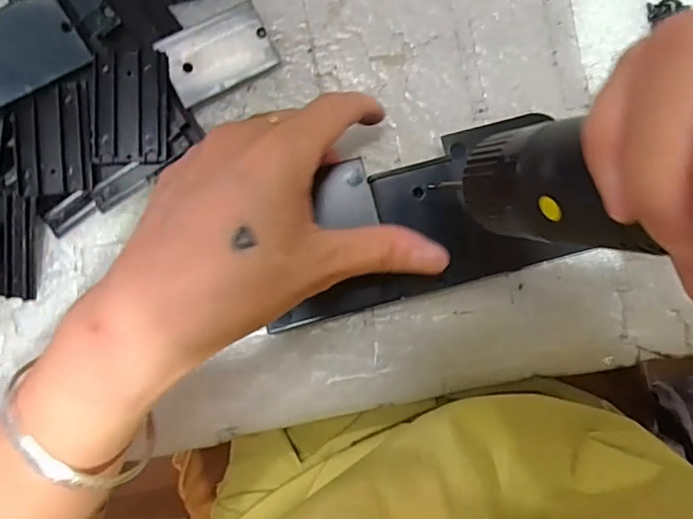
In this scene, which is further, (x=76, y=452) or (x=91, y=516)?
(x=91, y=516)

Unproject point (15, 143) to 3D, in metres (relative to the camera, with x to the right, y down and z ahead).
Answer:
(-0.160, -0.057, 0.256)

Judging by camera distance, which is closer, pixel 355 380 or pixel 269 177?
pixel 269 177

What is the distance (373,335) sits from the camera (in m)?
0.28

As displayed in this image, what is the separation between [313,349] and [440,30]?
0.18 meters

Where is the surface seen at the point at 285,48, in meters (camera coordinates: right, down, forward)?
(-0.033, -0.112, 0.278)

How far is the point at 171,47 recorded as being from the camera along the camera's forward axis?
26.5cm

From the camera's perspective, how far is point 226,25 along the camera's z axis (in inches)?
10.56

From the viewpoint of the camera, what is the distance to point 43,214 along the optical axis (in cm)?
26.6

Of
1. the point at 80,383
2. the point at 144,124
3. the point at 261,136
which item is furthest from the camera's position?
the point at 144,124

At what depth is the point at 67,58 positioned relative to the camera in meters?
0.25

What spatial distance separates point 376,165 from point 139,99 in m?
0.12

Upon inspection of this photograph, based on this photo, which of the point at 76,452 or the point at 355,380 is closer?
the point at 76,452

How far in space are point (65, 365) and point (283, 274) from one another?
3.04 inches

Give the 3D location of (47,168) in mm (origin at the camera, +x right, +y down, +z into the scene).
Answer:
(-145, -45, 257)

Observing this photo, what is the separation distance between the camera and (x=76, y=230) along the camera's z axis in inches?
10.87

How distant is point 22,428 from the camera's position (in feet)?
0.60

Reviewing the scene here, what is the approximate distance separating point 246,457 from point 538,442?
20.2 cm

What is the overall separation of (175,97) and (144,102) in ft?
0.05

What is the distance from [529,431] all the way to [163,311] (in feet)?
0.59

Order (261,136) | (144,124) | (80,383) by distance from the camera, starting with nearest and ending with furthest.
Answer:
(80,383) → (261,136) → (144,124)

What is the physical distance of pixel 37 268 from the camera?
275 millimetres

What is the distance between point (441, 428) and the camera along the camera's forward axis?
227 mm
